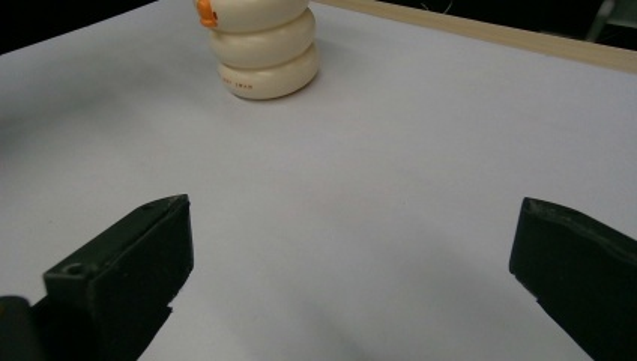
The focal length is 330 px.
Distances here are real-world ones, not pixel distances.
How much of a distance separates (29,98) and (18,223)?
22.3 cm

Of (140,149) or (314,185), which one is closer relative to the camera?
(314,185)

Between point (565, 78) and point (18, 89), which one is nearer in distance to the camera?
point (565, 78)

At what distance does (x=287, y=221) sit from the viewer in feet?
0.708

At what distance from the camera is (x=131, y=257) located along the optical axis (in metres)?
0.063

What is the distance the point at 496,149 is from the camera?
23.6 cm

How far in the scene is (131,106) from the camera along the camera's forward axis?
34.4 cm

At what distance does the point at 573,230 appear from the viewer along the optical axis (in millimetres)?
69

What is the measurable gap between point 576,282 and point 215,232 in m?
0.193

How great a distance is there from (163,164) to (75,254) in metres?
0.227

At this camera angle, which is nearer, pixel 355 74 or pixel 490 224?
pixel 490 224

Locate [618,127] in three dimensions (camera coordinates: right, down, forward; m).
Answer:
(0.219, -0.039, 0.237)

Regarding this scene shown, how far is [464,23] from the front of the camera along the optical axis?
1.425 feet

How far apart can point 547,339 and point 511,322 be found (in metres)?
0.015

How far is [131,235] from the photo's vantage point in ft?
0.217

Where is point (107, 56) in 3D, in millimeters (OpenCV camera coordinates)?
(-290, -170, 445)

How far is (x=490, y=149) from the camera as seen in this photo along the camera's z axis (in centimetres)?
23.7

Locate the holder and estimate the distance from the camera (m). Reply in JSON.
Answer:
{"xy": [263, 45], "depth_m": 0.277}
